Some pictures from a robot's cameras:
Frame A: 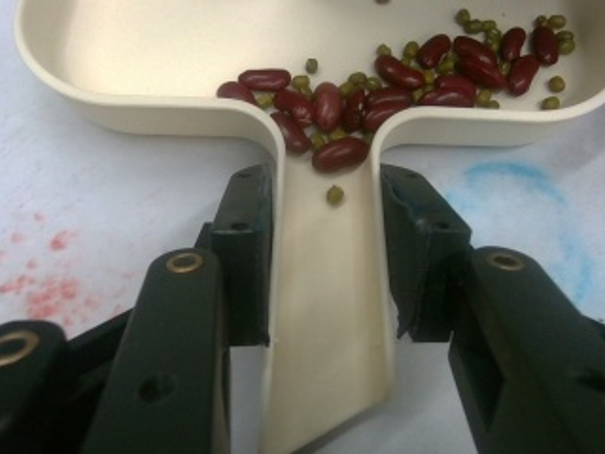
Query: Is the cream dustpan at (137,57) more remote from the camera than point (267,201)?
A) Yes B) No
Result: A
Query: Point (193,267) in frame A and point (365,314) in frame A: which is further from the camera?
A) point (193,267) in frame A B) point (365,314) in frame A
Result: B
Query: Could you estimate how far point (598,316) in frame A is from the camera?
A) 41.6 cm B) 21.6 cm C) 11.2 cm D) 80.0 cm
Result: C
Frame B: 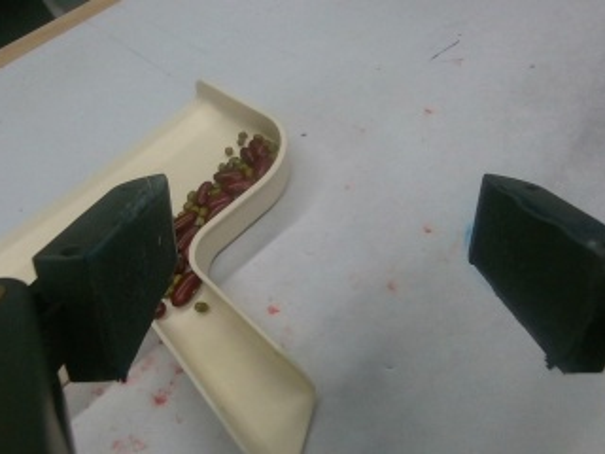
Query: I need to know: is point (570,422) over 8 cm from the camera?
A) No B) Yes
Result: B
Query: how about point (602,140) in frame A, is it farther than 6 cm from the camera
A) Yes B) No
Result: A
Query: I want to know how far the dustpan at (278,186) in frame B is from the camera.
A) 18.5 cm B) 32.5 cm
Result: A
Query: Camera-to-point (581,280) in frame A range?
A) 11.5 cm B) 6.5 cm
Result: A
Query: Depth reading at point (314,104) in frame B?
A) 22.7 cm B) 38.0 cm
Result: A
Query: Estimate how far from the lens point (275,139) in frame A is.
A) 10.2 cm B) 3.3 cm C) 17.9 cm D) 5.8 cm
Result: A
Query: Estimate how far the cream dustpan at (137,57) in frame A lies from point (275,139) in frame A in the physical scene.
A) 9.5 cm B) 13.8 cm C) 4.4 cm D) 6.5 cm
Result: D
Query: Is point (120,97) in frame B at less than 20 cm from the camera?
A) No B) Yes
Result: A
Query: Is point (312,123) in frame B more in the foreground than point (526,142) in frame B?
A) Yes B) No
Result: B
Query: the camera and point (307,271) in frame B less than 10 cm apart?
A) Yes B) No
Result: B
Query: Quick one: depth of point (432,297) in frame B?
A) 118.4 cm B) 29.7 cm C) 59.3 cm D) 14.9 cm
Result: D
